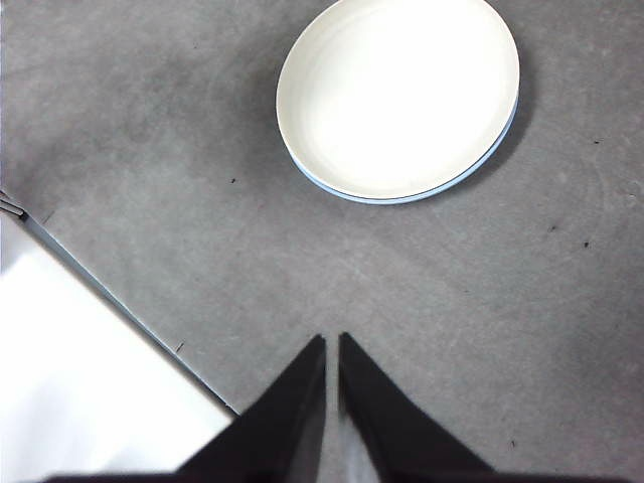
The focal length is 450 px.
<question>Depth check: which is nearer the camera, the point at (571, 41) or the point at (488, 460)?</question>
<answer>The point at (488, 460).</answer>
<question>Between the point at (627, 444) and the point at (466, 66), what's the distance?</question>
<answer>That's roughly 30.3cm.</answer>
<question>For this image, determine the depth of the point at (195, 183).</question>
<answer>Close to 44.1cm.</answer>
<question>What's the distance from my viewpoint to the point at (21, 451)?</question>
<answer>Approximately 39.1cm.</answer>
<question>Tell me if the point at (466, 66) is nearer to the camera than 60cm. Reply YES or NO.</question>
<answer>YES</answer>
